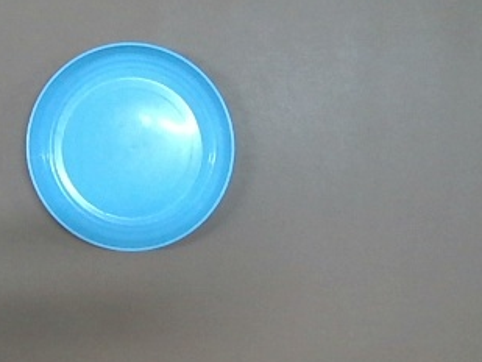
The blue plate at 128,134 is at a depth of 59.2cm.
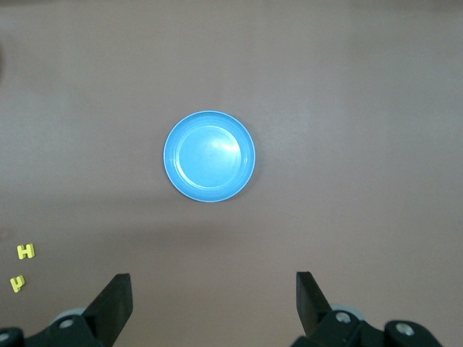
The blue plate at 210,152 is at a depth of 62.3cm.
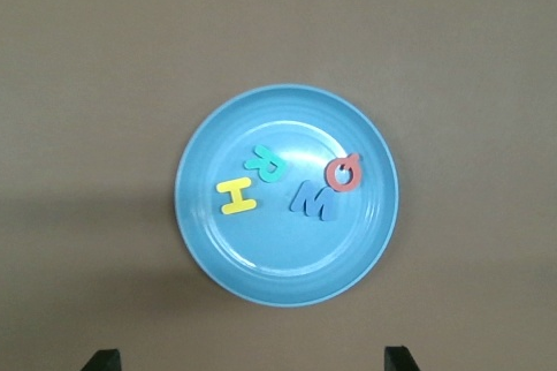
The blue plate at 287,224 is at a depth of 41.7cm.
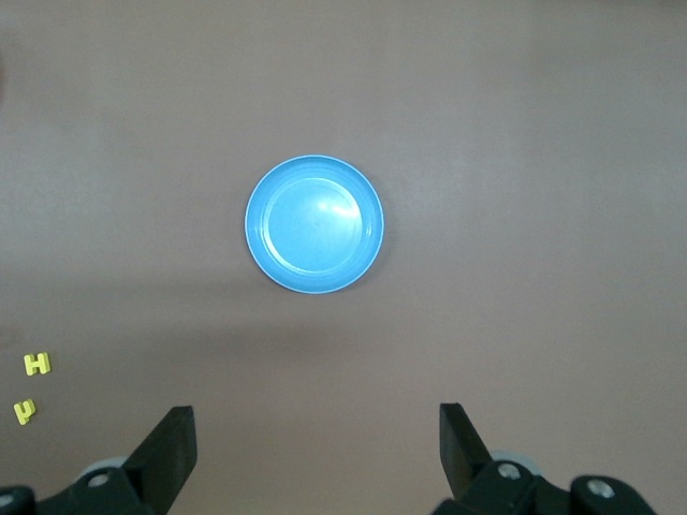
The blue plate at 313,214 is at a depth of 61.1cm.
